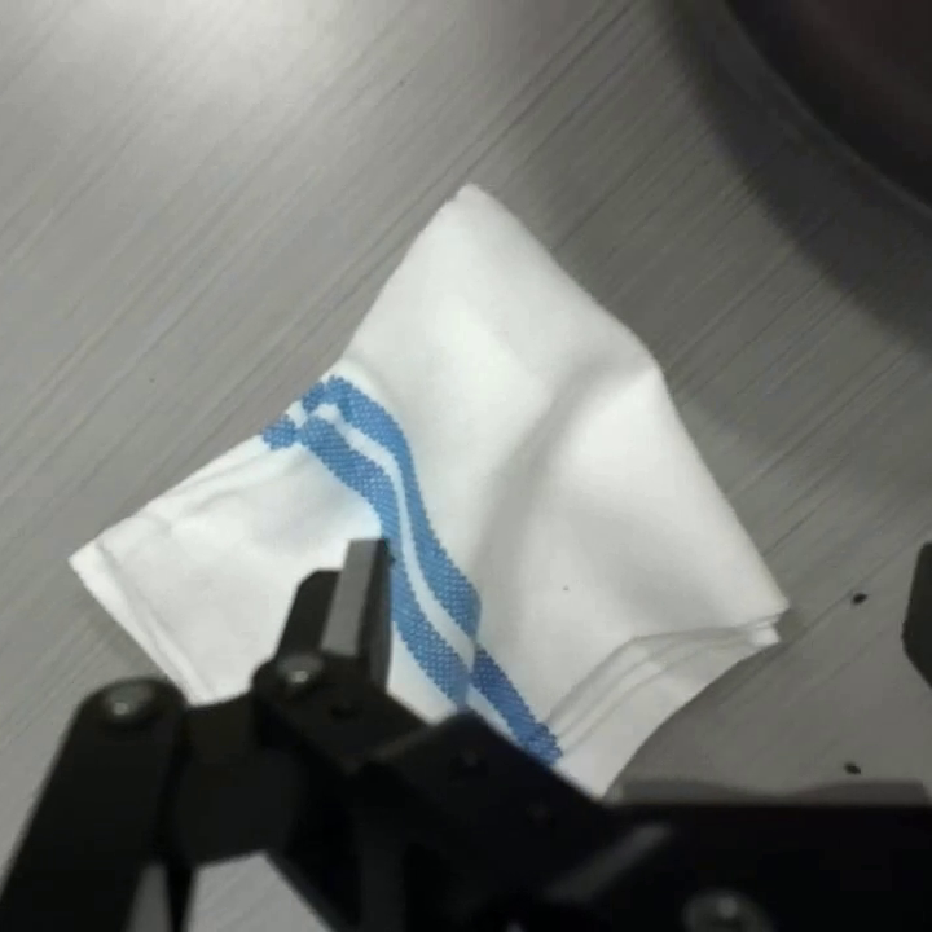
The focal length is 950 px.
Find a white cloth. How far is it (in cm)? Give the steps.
Pixel: (487, 444)
Endpoints: (301, 400), (632, 752)
Apparent size = √((632 - 301)² + (752 - 400)²) = 483 px
Real size ≈ 13.8 cm
Depth = focal length × real size / apparent size = 950 × 13.8 / 483 = 27.1 cm
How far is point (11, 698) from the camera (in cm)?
29.8
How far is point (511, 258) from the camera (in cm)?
25.3
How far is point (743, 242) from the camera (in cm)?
26.0
